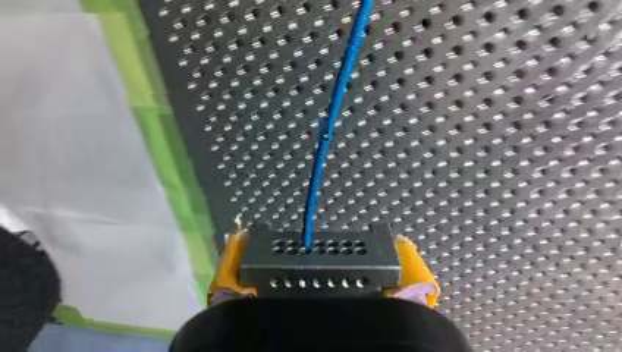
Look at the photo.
Please verify whether the lens is less than 70 centimeters from pixel x=467, y=217. True or false? -> True
Estimate how far pixel x=499, y=43 lies from pixel x=286, y=206 in the physical scene. -> 23.0 centimeters
So how far away from us is pixel x=286, y=206 in this picture? -> 42.8 centimeters
